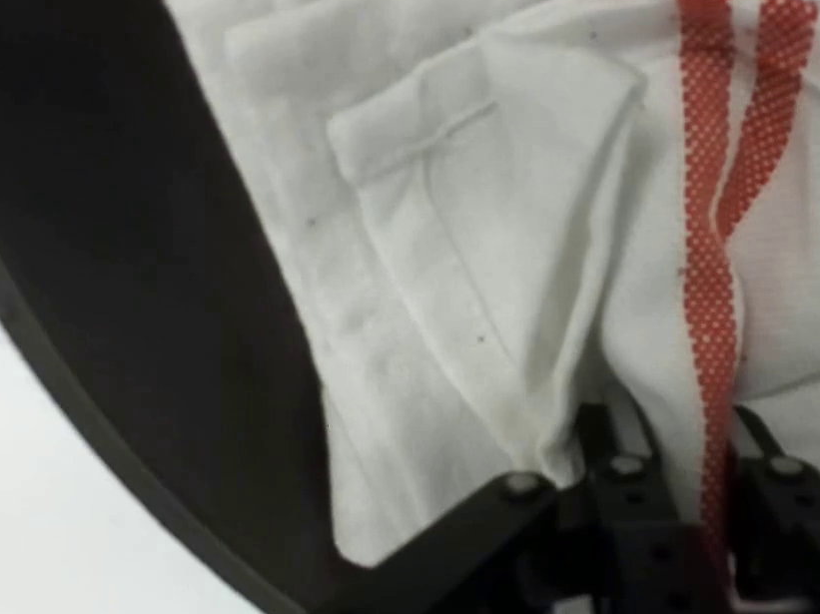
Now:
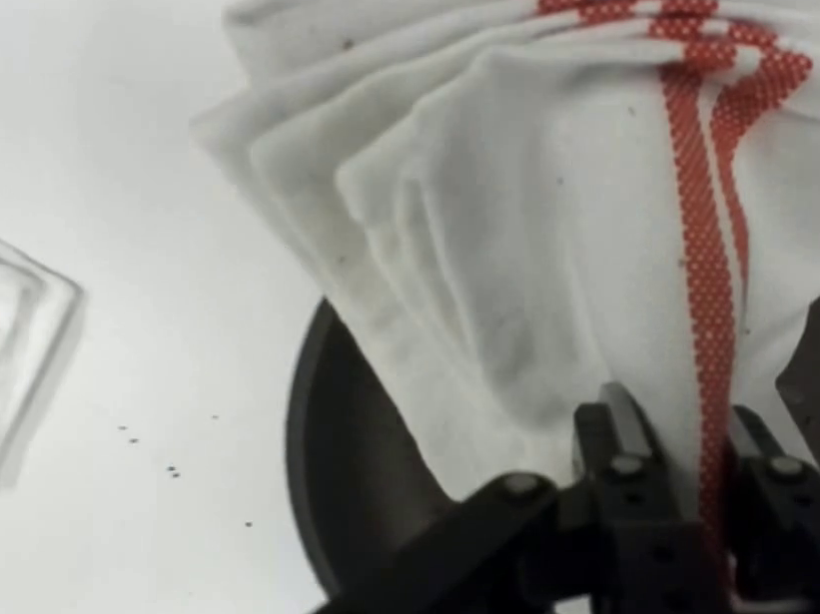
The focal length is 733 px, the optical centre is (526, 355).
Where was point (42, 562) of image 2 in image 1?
out of view
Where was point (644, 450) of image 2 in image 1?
on the gripper
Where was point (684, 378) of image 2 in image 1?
moved
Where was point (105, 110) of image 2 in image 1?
out of view
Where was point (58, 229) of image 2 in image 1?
out of view
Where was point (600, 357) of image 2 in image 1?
moved
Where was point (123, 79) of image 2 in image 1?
out of view
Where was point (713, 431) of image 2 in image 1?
on the gripper
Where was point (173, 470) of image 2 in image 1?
out of view
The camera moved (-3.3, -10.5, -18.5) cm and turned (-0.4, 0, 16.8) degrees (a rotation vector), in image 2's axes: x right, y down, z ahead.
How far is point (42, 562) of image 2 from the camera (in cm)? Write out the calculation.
Match in image 1: out of view, so can't triangulate
Depth: about 37.4 cm
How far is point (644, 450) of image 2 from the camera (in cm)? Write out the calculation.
Match in image 1: it moves with the camera, so can't triangulate
Depth: about 13.6 cm
